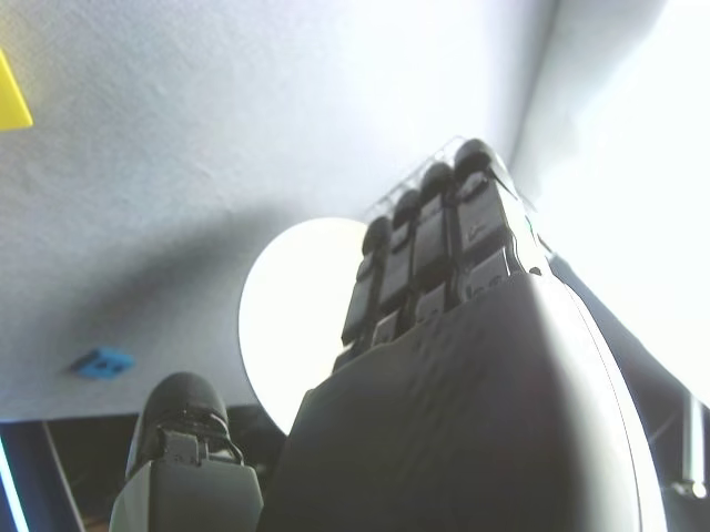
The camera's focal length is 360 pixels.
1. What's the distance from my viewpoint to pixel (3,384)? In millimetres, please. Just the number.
260
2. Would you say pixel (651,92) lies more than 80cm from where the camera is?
No
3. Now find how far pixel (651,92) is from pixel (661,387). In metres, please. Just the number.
0.503
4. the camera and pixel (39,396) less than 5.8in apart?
No
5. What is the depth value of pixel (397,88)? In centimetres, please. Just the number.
28.6
